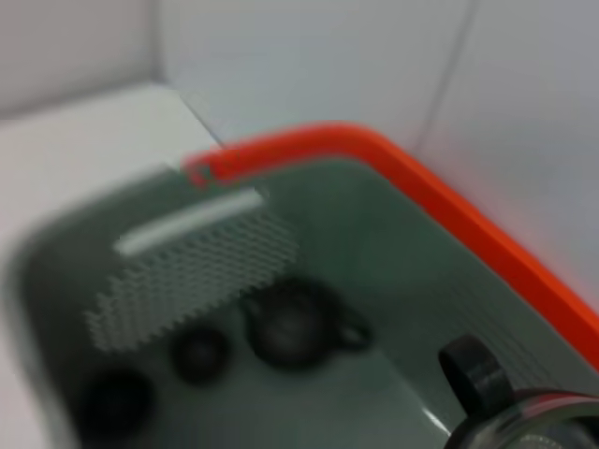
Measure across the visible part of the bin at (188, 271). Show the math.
Physical span ≈ 30.0 cm
Edge pixels: (10, 286), (564, 286)
Apparent span = 564 - 10 = 554 px
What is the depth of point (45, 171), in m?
0.592
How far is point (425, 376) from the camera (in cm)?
45.6
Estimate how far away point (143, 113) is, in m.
0.671
